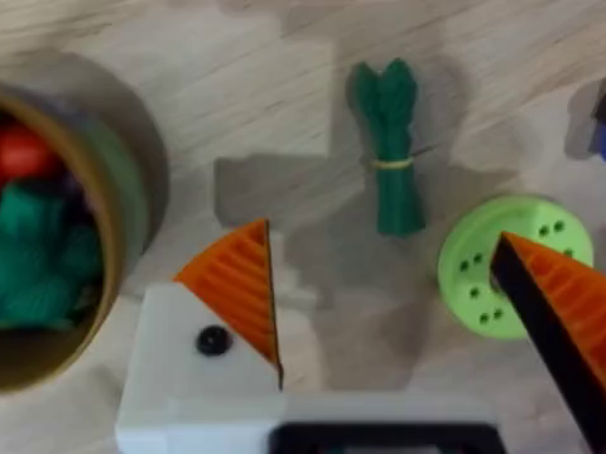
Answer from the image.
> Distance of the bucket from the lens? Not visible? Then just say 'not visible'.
208mm.
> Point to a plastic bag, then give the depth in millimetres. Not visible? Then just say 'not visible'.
not visible
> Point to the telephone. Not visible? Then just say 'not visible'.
not visible
